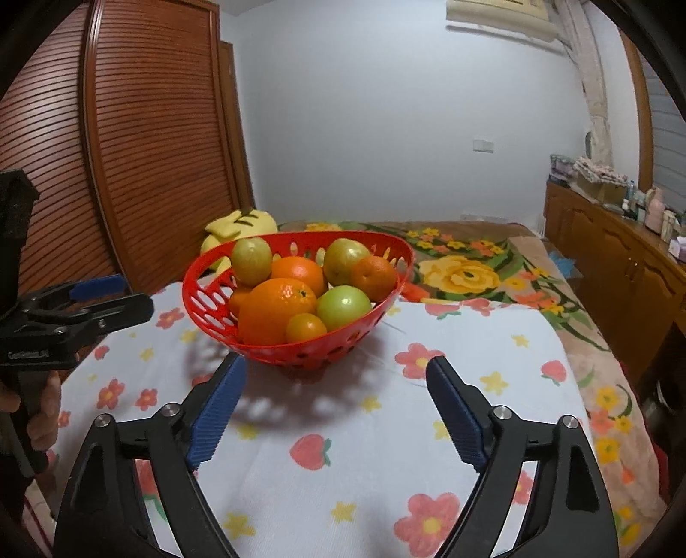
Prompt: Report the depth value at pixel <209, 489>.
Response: Roughly 151 millimetres.

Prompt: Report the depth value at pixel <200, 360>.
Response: Roughly 288 millimetres.

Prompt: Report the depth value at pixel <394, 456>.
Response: Roughly 177 millimetres.

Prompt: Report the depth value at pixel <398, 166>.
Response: Roughly 1828 millimetres.

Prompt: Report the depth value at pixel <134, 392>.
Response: Roughly 236 millimetres.

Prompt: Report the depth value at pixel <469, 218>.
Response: Roughly 1880 millimetres.

